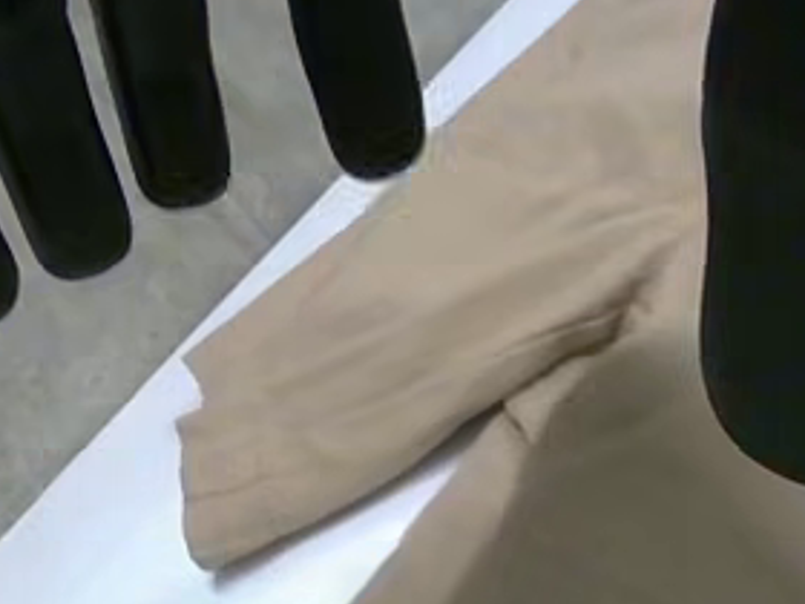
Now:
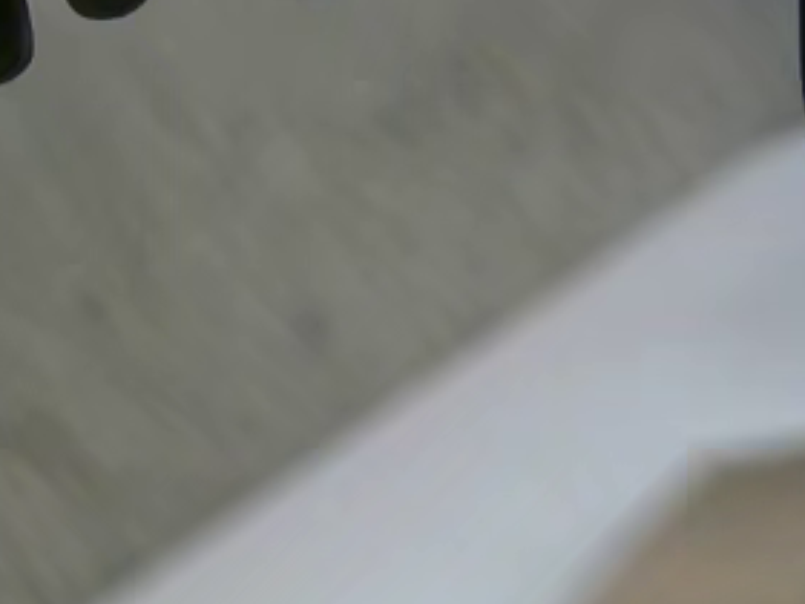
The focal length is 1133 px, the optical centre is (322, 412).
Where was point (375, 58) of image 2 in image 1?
out of view
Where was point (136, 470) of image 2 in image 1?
[289, 103]
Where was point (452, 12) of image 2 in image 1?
out of view
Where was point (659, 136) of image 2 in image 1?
out of view
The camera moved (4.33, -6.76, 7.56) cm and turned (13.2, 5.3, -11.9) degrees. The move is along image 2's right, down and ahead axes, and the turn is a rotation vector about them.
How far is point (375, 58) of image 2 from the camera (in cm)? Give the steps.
Match in image 1: out of view, so can't triangulate
Depth by eye ≈ 71.1 cm
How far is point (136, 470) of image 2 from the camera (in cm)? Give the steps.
Match in image 1: (289, 103)
Lens distortion: small
With the camera's turn undone = (289, 103) rotated by (-13.2, -5.3, 11.9) degrees = (223, 358)
Disparity in y = 358 - 470 = -112 px
Pixels from centre = 358 - 412 = -54 px
Depth = (focal length * move down - pixels from centre * move ahead) / disparity = (1133 * (-6.76) - (-54) * 7.56) / (-112) = (-7659.08 - (-408.24)) / (-112) = -7250.84 / (-112) = 64.7 cm
